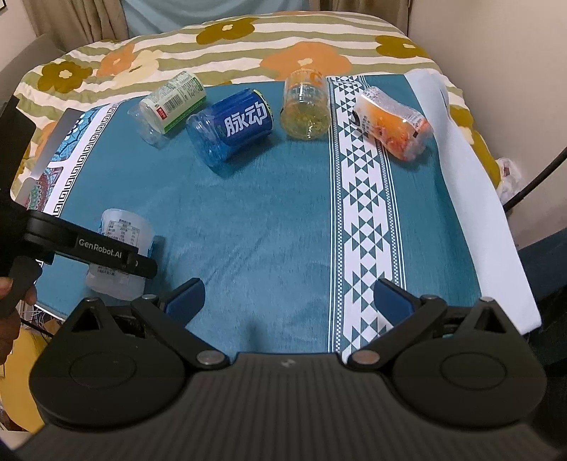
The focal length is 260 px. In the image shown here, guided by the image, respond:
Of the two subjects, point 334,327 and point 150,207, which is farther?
point 150,207

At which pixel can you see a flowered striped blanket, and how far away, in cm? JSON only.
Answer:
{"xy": [247, 46], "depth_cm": 80.9}

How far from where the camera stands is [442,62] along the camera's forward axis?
84.0cm

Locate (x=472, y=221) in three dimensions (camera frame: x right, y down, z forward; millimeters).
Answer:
(162, 3, 189)

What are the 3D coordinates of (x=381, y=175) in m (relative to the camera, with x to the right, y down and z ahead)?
(0.105, -0.047, 0.279)

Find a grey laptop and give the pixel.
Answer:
(53, 141)

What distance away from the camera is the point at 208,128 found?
0.826ft

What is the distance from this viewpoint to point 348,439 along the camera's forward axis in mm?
32

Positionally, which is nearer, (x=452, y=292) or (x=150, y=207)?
(x=452, y=292)

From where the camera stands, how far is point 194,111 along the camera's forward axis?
0.359 metres

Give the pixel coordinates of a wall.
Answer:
(496, 53)

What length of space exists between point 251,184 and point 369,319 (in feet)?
0.596

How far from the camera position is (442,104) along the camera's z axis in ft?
0.876

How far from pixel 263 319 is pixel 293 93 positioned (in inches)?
9.37

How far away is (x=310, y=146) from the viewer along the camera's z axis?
0.306m

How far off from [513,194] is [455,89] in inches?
13.21

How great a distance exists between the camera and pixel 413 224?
247mm

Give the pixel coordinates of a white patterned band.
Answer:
[358, 198]

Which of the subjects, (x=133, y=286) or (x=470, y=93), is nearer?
(x=133, y=286)

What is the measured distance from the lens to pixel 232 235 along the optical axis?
0.257 meters

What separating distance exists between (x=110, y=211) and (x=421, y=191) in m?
0.319
